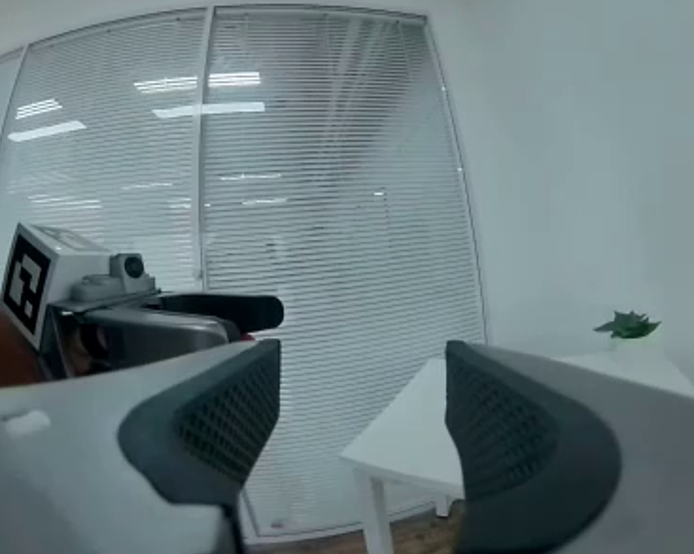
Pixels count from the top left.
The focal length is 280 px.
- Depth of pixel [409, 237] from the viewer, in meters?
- 1.129 m
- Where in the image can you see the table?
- [411, 432]
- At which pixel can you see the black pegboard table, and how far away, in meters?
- This photo doesn't show any black pegboard table.
